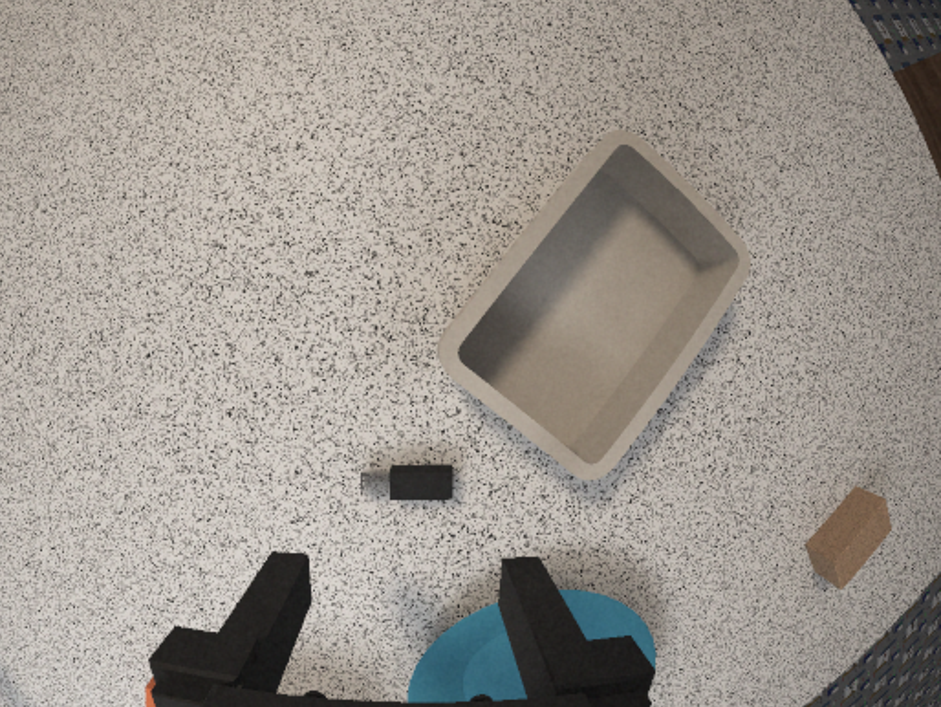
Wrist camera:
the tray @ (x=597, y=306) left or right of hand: Right.
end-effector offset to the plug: Right: 0 centimetres, up: 2 centimetres, forward: 7 centimetres.
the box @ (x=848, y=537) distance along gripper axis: 5 centimetres.
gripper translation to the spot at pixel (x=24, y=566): Left: 30 centimetres, down: 7 centimetres, forward: 9 centimetres.
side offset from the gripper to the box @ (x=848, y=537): Right: 30 centimetres.
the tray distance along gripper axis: 8 centimetres.
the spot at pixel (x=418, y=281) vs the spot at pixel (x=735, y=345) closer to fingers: The spot at pixel (x=418, y=281).
